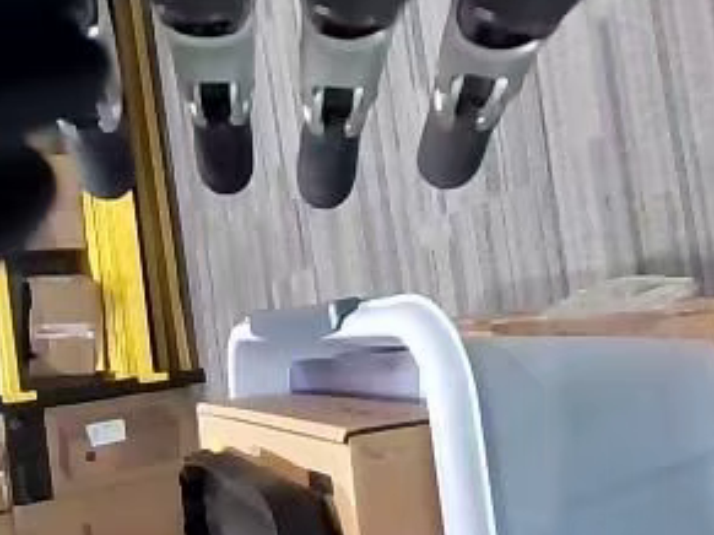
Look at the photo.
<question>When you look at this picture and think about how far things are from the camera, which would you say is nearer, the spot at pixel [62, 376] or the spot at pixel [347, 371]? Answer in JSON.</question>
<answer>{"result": "spot at pixel [347, 371]"}</answer>
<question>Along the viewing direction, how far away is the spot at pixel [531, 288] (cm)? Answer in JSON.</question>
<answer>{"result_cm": 110}</answer>
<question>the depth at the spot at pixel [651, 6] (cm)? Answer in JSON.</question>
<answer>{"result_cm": 92}</answer>
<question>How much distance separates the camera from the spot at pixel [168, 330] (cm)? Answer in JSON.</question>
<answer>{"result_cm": 227}</answer>
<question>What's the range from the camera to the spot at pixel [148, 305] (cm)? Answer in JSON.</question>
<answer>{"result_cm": 225}</answer>
